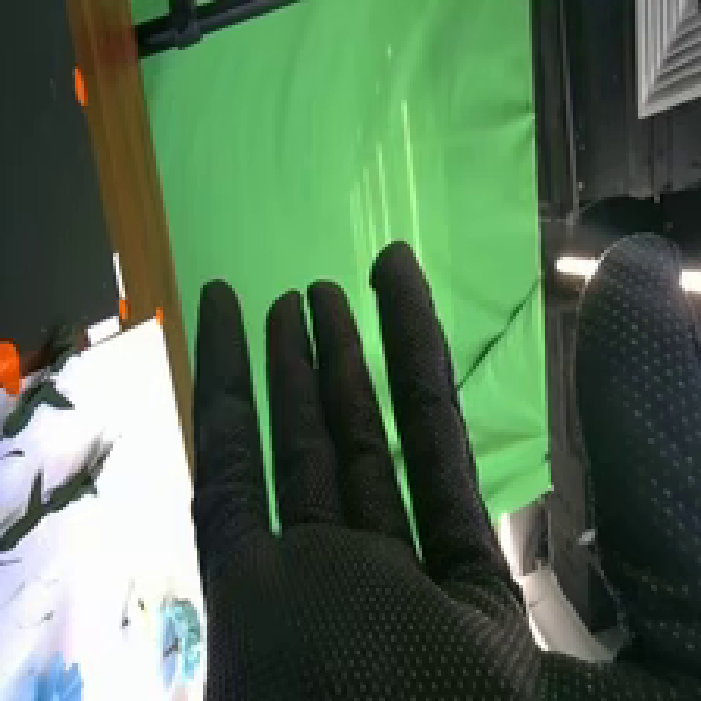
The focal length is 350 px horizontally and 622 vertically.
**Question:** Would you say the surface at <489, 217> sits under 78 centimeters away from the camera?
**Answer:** No

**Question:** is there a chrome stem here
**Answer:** No

